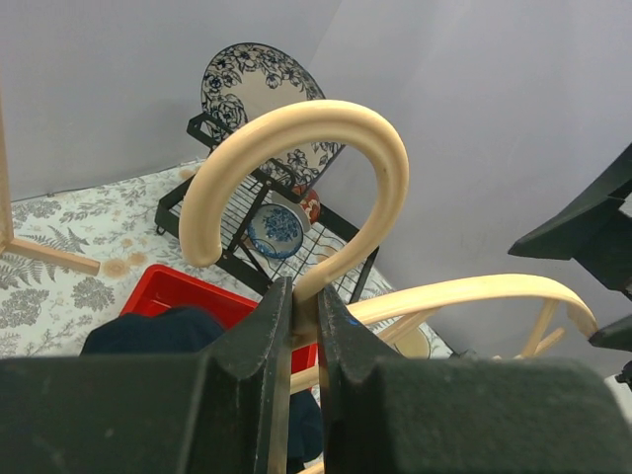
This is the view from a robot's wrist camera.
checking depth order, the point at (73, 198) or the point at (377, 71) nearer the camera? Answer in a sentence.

Checking the point at (73, 198) against the point at (377, 71), the one with less depth is the point at (73, 198).

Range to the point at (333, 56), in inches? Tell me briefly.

The scene depth at the point at (333, 56) is 34.8 inches.

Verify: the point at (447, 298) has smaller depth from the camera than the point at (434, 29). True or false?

True.

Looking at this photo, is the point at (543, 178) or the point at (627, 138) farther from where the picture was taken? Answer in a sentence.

Of the point at (543, 178) and the point at (627, 138), the more remote from the camera is the point at (543, 178).

